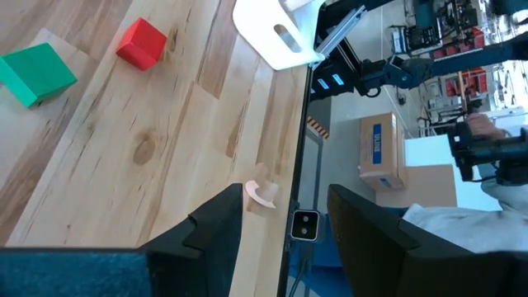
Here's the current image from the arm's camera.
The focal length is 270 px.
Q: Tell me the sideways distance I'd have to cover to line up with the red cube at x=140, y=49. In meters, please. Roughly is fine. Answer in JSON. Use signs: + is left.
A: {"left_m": 0.12}
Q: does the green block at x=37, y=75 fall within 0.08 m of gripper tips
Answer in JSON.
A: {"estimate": false}
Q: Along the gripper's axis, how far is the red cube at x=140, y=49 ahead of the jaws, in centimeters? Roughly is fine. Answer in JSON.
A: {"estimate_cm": 16}
